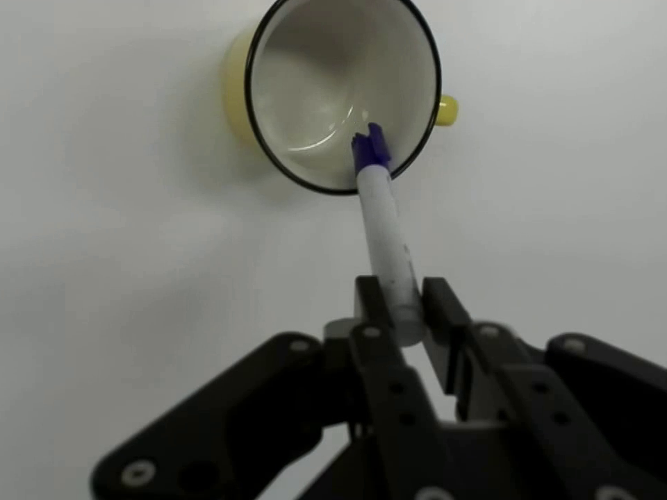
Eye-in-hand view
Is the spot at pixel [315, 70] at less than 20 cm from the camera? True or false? false
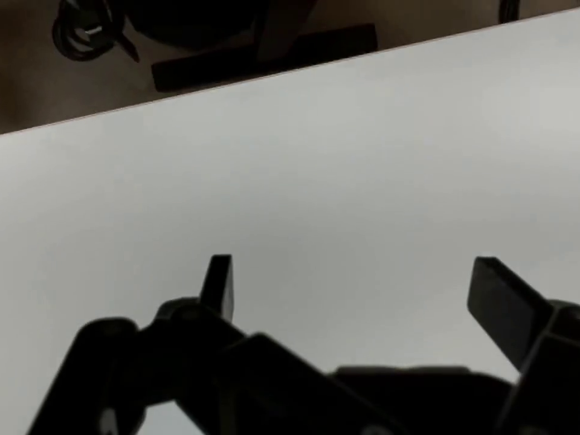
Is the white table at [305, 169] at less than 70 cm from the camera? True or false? true
